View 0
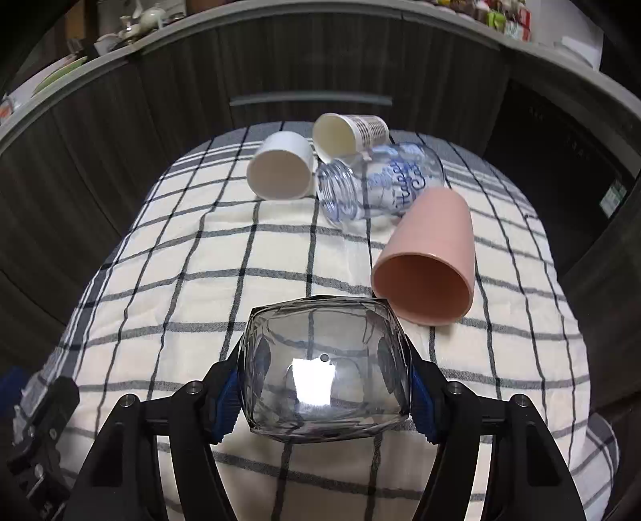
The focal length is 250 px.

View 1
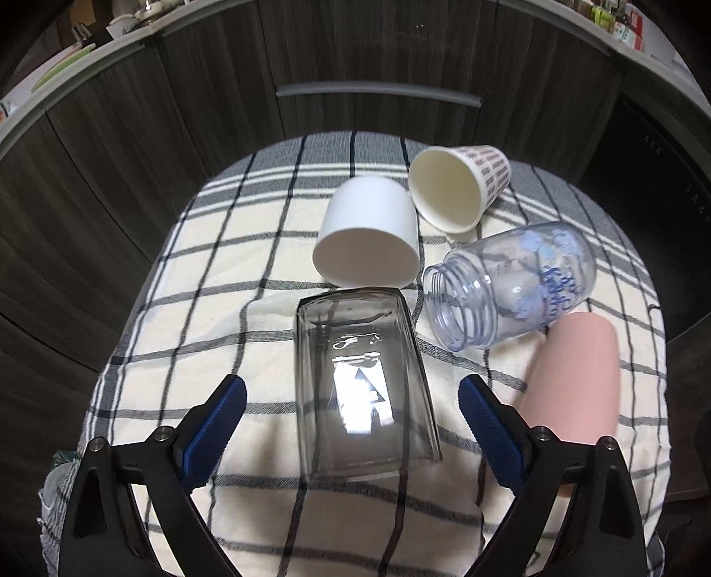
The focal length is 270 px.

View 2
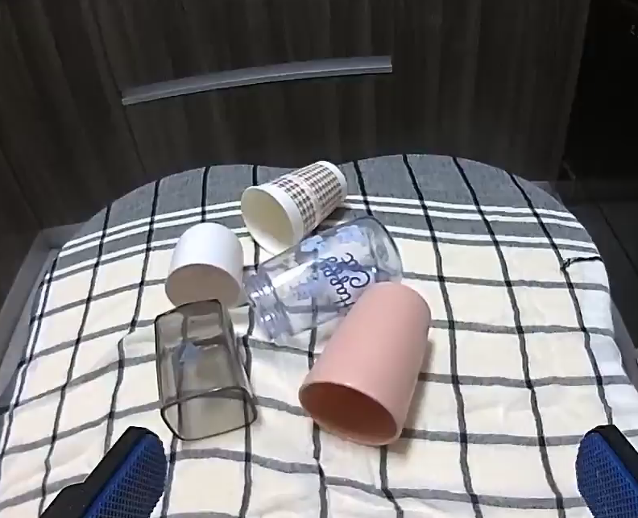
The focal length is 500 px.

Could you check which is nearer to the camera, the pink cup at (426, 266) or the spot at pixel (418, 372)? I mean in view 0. The spot at pixel (418, 372).
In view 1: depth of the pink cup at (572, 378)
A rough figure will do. About 105 millimeters.
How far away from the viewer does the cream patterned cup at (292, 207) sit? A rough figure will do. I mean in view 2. About 449 millimeters.
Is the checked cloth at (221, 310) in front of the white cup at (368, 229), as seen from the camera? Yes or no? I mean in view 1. No.
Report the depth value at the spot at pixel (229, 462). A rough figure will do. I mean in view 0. About 121 millimeters.
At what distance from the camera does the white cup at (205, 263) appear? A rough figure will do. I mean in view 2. About 401 millimeters.
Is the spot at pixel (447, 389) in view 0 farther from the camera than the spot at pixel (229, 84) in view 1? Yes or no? No.
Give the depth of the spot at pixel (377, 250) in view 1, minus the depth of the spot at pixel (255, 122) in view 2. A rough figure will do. -897 millimeters.
